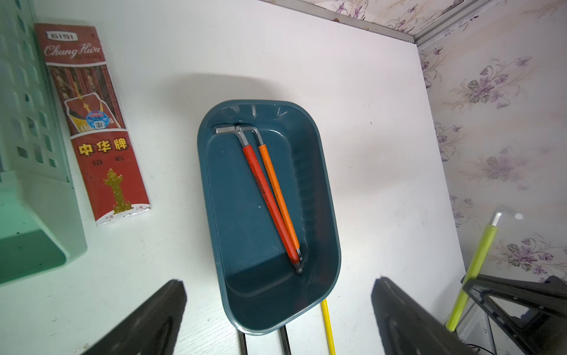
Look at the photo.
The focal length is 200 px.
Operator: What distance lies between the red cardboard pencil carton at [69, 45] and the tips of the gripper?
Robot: Distance is 11.7 in.
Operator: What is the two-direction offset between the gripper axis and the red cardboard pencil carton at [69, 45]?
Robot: It's 8.5 in to the left and 4.2 in up in the gripper's frame.
